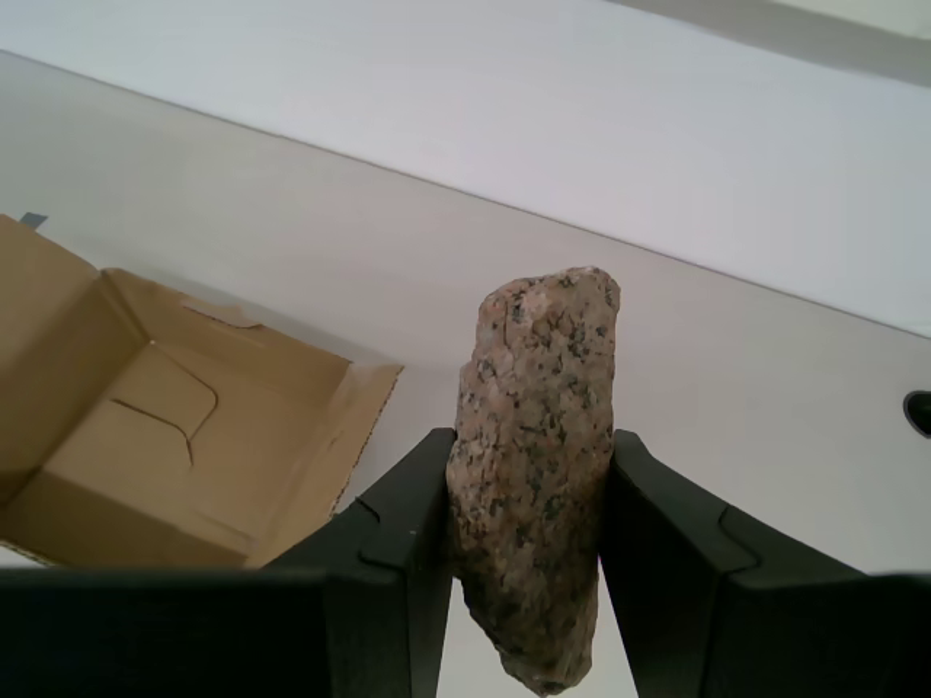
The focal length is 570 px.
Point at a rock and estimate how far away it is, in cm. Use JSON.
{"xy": [534, 420], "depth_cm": 8.1}
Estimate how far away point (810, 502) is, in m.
0.52
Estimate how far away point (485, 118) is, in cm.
58.6
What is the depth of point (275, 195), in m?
0.65
